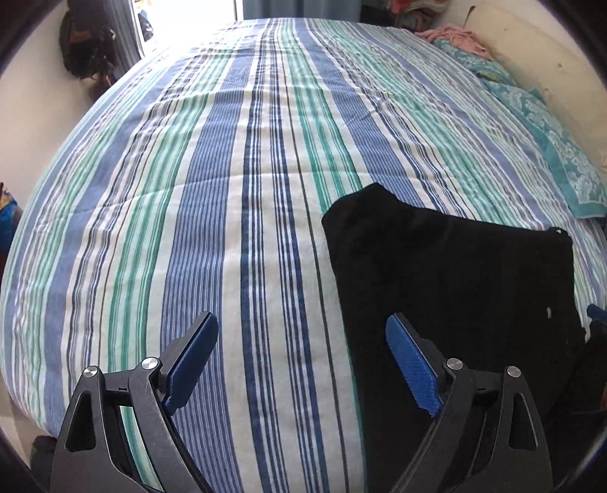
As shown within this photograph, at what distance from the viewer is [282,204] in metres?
0.225

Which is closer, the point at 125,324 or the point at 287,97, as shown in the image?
the point at 125,324

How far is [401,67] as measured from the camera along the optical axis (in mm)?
515

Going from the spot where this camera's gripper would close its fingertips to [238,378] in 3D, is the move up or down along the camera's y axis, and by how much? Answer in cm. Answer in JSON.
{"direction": "down", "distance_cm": 6.0}

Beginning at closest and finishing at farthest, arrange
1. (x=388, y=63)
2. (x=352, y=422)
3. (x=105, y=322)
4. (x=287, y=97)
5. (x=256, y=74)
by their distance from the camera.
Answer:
(x=352, y=422) → (x=105, y=322) → (x=287, y=97) → (x=256, y=74) → (x=388, y=63)

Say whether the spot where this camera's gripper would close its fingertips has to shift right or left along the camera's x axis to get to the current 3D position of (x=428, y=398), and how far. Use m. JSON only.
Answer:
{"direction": "right", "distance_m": 0.045}

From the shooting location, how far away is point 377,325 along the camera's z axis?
0.161m

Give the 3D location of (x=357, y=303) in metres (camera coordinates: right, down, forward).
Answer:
(0.042, 0.039, 0.169)

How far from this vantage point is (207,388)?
0.144 m

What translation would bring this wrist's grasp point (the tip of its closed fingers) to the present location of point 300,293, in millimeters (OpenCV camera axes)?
(0, -1, 54)

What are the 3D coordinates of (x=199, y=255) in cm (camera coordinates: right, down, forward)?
(-9.0, 0.4, 19.6)

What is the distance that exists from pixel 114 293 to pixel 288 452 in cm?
21.0

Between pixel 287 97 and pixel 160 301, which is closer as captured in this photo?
pixel 160 301

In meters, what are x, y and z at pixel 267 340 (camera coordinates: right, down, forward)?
(-0.025, 0.067, 0.166)

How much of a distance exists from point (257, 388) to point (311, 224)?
148mm

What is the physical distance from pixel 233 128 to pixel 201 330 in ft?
0.952

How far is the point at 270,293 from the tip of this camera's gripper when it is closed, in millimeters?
58

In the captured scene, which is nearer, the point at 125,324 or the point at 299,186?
the point at 125,324

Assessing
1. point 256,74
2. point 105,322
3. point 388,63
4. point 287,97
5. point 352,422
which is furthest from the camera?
point 388,63

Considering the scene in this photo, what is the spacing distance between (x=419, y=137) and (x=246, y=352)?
377 millimetres

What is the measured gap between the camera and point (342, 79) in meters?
0.401

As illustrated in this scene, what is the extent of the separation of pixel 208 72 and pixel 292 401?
64.8 centimetres

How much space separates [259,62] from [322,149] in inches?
15.94

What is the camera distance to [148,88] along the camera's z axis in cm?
40.1

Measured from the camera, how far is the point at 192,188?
0.771 feet

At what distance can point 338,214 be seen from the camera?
204 mm

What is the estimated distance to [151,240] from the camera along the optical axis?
0.667ft
